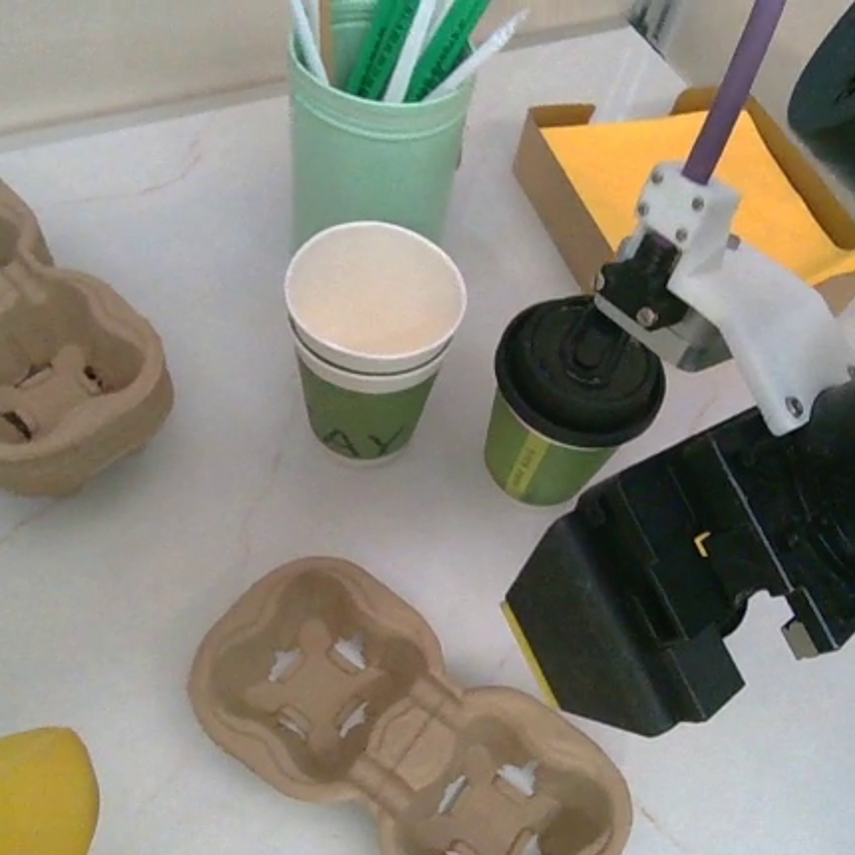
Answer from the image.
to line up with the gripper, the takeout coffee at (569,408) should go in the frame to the left.
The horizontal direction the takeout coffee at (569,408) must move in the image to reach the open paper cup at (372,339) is left.
